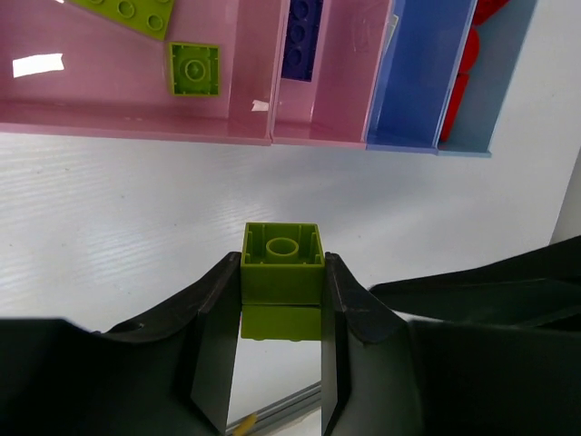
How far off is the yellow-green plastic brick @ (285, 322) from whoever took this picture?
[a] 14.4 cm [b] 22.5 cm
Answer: [a] 14.4 cm
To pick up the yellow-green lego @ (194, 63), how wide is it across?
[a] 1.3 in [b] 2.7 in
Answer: [a] 1.3 in
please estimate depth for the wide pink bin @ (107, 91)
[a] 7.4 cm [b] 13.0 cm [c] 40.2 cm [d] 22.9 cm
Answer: [d] 22.9 cm
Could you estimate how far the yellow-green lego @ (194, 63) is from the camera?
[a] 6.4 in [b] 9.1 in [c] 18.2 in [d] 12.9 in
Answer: [b] 9.1 in
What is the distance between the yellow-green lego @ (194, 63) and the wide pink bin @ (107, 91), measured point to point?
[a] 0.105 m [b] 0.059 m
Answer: [b] 0.059 m
